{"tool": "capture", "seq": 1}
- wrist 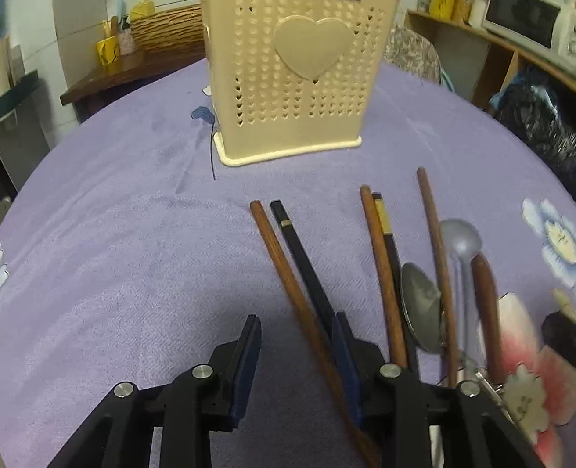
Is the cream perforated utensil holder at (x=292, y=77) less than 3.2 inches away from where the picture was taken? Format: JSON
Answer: {"value": false}
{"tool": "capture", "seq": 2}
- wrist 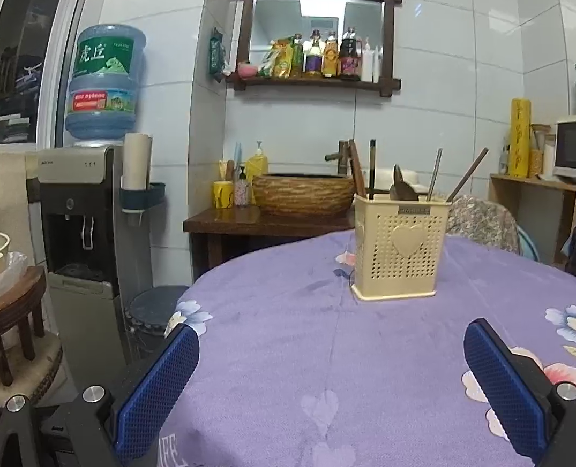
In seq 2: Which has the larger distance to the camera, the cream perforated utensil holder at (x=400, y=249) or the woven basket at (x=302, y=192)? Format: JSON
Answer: {"value": "woven basket"}
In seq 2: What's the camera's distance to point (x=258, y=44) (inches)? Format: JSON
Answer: {"value_in": 53.6}
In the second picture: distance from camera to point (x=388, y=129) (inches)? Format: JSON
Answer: {"value_in": 54.7}
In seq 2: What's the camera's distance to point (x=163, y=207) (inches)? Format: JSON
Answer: {"value_in": 44.7}
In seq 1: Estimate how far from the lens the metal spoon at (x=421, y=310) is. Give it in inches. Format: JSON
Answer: {"value_in": 5.0}
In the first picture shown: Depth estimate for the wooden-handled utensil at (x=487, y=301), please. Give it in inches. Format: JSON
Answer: {"value_in": 5.2}
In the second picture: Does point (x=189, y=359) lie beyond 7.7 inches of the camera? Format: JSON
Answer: {"value": false}
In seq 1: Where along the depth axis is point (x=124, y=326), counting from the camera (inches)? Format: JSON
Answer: {"value_in": 4.8}
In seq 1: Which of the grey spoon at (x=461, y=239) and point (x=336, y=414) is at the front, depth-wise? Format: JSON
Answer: {"value": "point (x=336, y=414)"}
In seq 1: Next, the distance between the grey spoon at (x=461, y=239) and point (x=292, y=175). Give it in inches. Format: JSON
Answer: {"value_in": 5.5}
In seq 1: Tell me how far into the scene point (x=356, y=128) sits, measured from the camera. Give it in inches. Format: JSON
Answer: {"value_in": 9.0}
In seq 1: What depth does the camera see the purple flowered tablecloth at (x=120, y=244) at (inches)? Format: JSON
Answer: {"value_in": 6.2}
